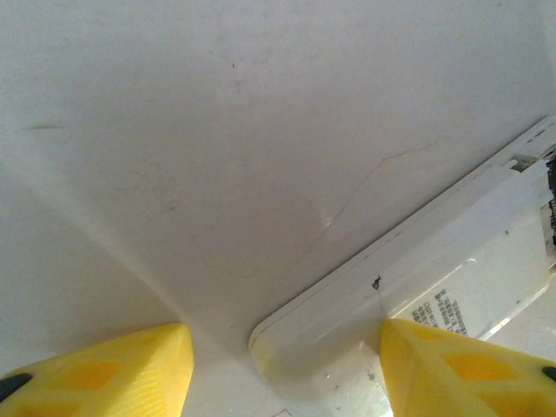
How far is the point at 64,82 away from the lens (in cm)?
6.5

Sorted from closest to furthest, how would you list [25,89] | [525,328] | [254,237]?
1. [25,89]
2. [254,237]
3. [525,328]

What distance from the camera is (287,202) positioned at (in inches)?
3.49

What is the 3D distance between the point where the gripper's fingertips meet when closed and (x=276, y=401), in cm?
3.0

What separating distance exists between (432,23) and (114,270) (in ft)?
0.330

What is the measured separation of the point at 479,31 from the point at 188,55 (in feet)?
0.264

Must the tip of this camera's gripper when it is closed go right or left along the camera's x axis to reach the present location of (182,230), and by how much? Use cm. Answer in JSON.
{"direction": "left", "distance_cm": 2.4}

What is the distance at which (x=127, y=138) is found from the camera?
0.234ft

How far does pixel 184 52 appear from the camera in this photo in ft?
0.232

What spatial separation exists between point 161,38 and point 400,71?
0.060 meters

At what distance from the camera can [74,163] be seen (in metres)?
0.069

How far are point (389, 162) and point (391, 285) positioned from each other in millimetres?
34

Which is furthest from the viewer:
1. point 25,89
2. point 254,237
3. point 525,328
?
point 525,328

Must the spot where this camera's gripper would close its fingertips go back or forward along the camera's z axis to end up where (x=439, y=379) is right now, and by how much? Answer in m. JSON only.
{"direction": "back", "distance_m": 0.033}

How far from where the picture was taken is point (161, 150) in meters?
0.074

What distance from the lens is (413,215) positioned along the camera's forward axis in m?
0.102

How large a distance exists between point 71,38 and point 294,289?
78 mm

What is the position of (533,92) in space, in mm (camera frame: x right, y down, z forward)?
(81, -37, 108)

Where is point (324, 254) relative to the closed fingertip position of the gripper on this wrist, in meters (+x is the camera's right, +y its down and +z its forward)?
(0.011, -0.022, 0.004)

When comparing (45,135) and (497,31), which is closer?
(45,135)

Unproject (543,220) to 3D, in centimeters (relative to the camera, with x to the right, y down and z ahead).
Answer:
(8.0, 0.4, 10.2)

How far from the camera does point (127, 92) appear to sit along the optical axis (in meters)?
0.069

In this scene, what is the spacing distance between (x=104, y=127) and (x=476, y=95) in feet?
0.330

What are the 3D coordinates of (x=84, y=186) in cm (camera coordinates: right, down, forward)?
(-4.1, -0.5, 7.1)

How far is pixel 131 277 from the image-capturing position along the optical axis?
80mm
